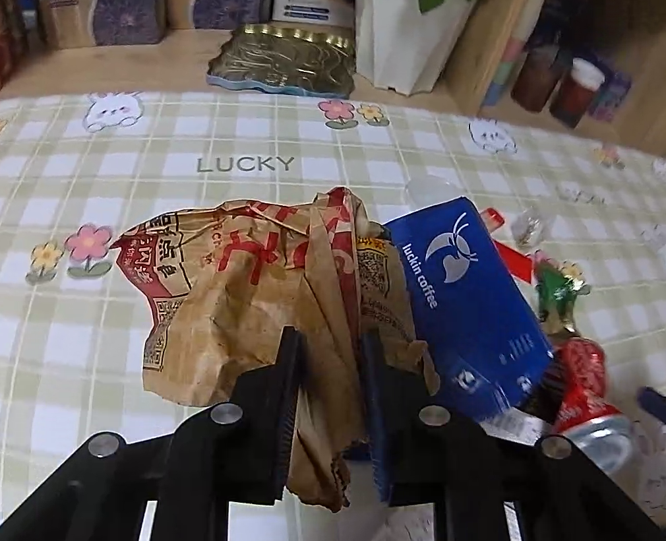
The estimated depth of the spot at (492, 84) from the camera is 543 mm.
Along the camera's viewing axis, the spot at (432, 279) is 252 mm out.
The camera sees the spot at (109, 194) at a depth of 318 mm.
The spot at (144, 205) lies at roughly 318 mm from the camera.
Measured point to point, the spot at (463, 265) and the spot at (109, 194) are 297 mm apart.
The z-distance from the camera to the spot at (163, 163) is 350 mm.
